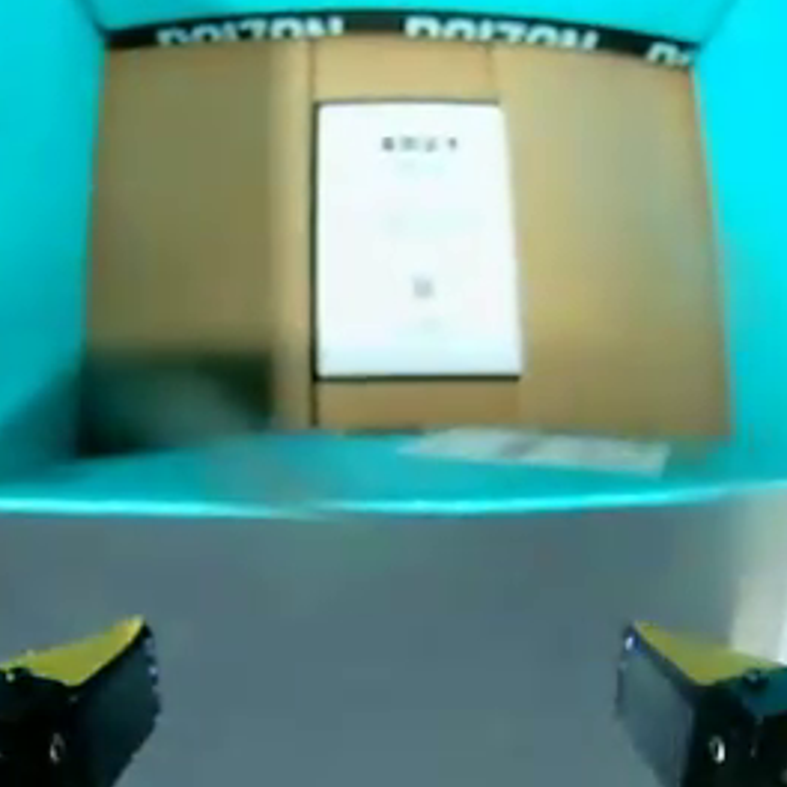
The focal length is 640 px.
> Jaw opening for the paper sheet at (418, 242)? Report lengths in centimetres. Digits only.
11.3
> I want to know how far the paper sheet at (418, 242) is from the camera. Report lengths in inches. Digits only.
13.6
